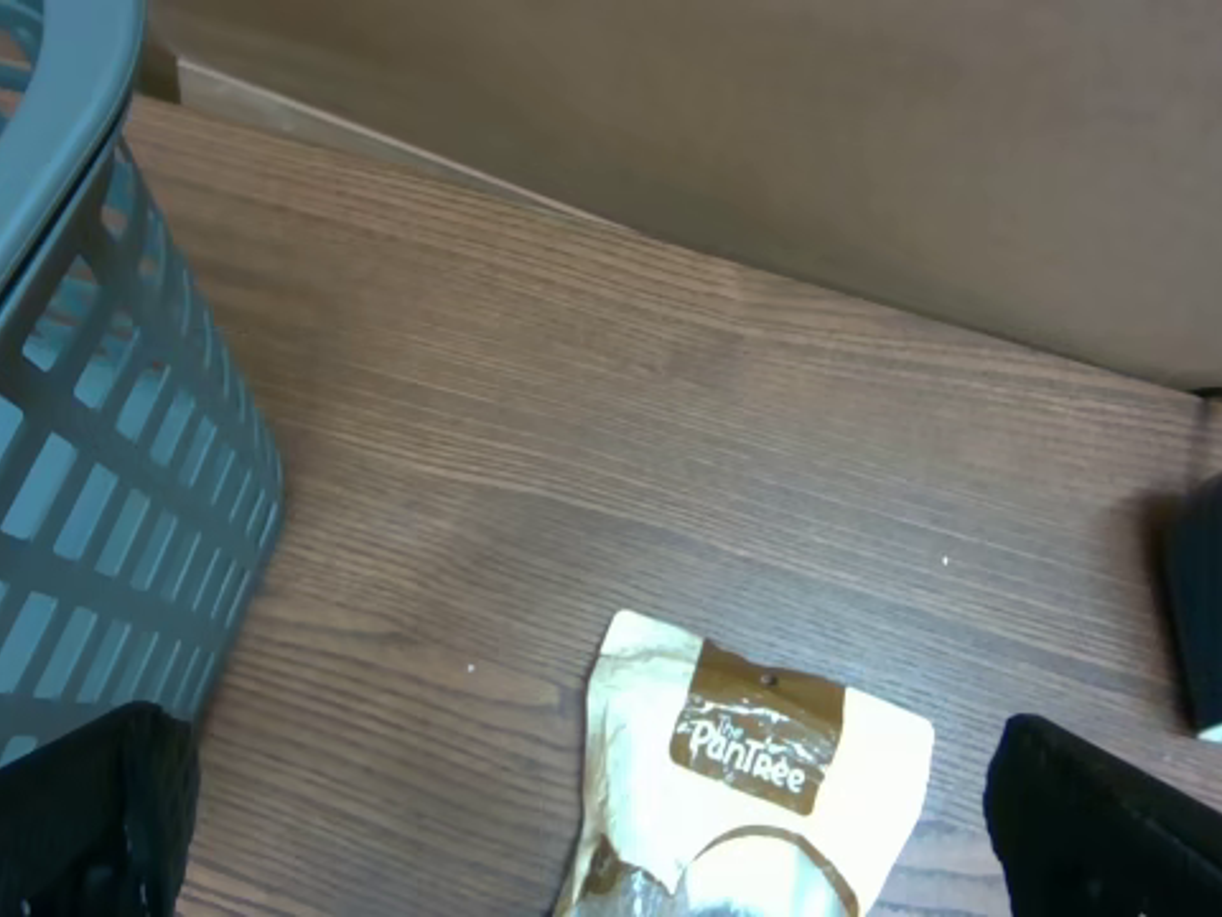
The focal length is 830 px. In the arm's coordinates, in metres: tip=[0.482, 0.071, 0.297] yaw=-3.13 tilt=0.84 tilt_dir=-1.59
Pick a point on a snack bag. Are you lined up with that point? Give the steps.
Snack bag: at (759, 767)
Where the gripper would land if lowered vertically: (556, 780)
Offset right in the picture ~ 0.087 m
Offset up in the picture ~ 0.005 m
Picture right, in the arm's axes = (cos(yaw), sin(yaw)) = (cos(-3.13), sin(-3.13)) = (-1.000, -0.012)
Picture up, in the arm's axes = (-sin(yaw), cos(yaw)) = (0.012, -1.000)
Move = offset right * picture right + offset up * picture up = 0.087 * (-1.000, -0.012) + 0.005 * (0.012, -1.000) = (-0.087, -0.006) m
New position = tip + move = (0.482, 0.071) + (-0.087, -0.006) = (0.395, 0.065) m
Length of the move = sqrt((-0.087)**2 + (-0.006)**2) = 0.087 m
Lined up (within 0.02 m)? 0.087 >= 0.02, so no
